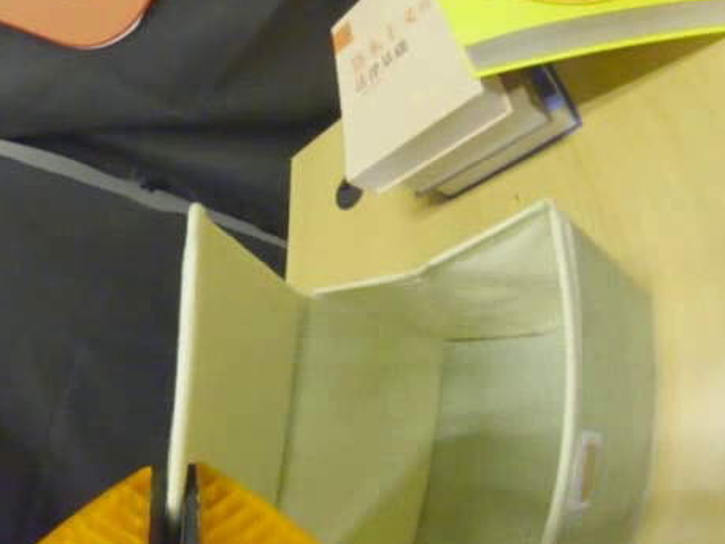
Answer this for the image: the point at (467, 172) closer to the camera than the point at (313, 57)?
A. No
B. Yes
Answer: B. Yes
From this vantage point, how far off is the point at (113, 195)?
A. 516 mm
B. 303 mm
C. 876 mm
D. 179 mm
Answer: C. 876 mm
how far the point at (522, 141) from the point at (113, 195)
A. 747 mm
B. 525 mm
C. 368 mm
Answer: A. 747 mm
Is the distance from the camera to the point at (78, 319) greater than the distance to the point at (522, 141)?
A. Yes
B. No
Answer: A. Yes
